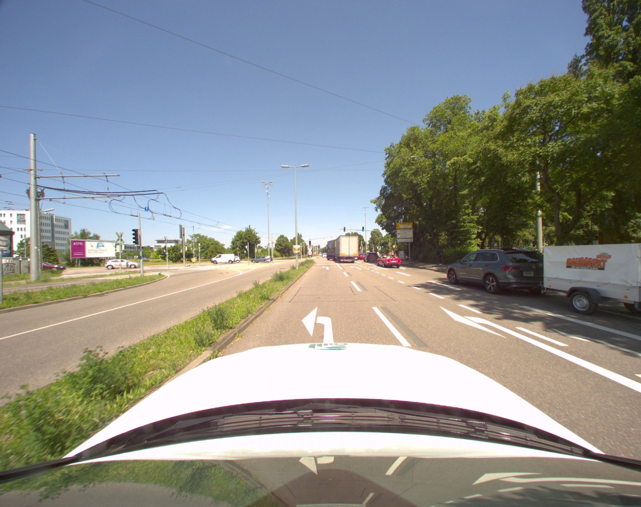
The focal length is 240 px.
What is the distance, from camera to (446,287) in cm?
1017

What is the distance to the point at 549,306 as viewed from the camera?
6664 millimetres

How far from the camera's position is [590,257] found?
5.77m

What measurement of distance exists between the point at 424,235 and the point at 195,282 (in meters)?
30.3

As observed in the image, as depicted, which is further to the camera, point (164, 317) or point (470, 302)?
point (470, 302)

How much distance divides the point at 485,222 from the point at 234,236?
69157 mm

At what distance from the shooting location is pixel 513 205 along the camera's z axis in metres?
16.4

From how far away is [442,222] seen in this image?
85.2 feet

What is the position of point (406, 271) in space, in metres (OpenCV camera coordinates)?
(6.40, 1.52, 18.90)

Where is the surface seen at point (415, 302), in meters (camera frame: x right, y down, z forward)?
(2.71, 1.49, 7.16)

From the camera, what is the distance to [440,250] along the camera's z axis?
949 inches

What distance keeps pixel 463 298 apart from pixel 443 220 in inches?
792

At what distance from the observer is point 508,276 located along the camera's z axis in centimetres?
803

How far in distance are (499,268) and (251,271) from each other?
58.2 ft

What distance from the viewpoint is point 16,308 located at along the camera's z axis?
7959 mm

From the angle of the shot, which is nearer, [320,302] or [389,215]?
[320,302]

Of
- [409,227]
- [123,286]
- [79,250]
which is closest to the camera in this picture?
[123,286]

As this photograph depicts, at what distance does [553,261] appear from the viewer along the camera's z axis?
6724 millimetres

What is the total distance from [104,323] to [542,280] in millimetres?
12419

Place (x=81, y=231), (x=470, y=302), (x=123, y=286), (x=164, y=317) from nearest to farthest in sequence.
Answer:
(x=164, y=317) < (x=470, y=302) < (x=123, y=286) < (x=81, y=231)

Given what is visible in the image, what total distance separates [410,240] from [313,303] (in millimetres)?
29630

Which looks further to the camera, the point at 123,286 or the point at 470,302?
the point at 123,286

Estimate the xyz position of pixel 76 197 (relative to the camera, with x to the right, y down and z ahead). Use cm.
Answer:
(-1728, -371, 1666)
